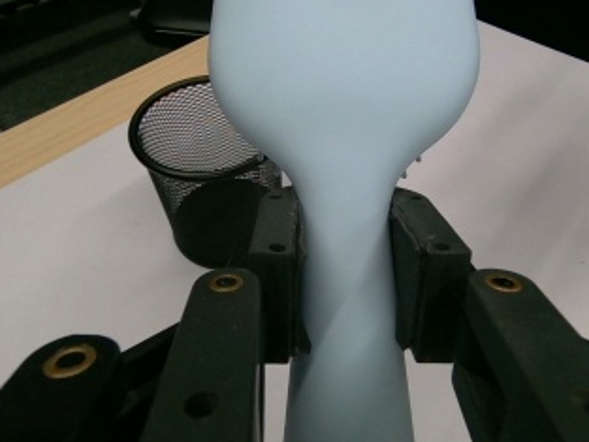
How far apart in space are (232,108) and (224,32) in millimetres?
17

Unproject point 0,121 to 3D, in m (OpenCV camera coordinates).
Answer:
(-0.970, -0.330, 1.390)

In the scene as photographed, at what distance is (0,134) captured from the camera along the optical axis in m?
0.410

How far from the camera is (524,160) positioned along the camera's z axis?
356 mm

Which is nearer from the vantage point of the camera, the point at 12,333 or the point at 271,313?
the point at 271,313

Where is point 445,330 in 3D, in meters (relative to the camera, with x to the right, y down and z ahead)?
(0.031, 0.023, 0.083)

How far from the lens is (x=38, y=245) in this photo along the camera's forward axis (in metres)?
0.306

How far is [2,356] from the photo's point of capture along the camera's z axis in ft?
0.840

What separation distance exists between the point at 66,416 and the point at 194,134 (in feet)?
0.839

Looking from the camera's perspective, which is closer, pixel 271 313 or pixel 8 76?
pixel 271 313

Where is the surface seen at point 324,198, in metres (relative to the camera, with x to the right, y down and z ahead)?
(0.007, -0.005, 0.097)

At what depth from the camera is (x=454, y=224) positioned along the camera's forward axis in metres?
0.313

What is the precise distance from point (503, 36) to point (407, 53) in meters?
0.490

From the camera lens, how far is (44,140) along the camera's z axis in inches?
15.91

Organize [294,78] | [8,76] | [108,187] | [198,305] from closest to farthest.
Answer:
[198,305]
[294,78]
[108,187]
[8,76]

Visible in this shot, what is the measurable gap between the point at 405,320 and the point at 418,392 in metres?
0.176

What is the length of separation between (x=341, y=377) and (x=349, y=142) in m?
0.054

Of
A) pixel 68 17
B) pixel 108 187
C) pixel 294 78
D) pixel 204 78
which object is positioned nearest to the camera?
pixel 294 78

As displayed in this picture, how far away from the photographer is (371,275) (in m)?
0.096

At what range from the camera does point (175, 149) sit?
284mm

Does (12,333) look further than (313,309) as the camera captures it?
Yes

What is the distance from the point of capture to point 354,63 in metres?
0.089

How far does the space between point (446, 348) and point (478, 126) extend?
35.1cm
